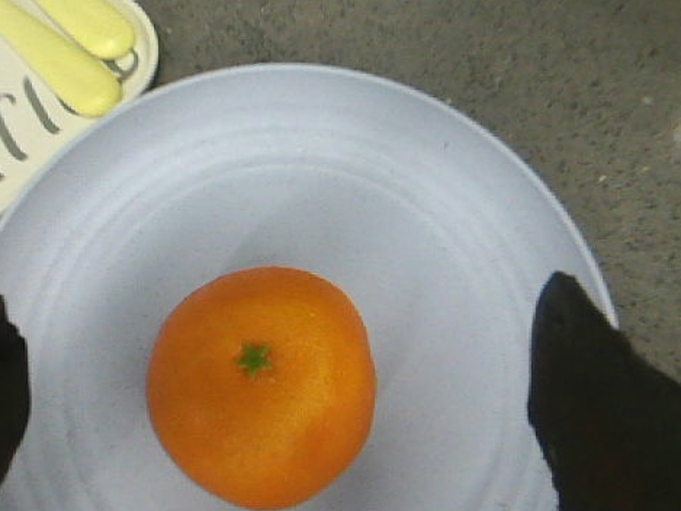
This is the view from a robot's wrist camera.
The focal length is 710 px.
Q: Which one's nearer, the spot at column 623, row 246 or the spot at column 638, row 418? Return JSON.
A: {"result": "spot at column 638, row 418"}
Q: distance from camera to the spot at column 118, row 307? Answer in centimeters. Return JSON.
A: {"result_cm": 26.9}
Q: between the spot at column 481, row 389 and the spot at column 222, row 28 which is further from camera
Return JSON.
A: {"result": "spot at column 222, row 28"}
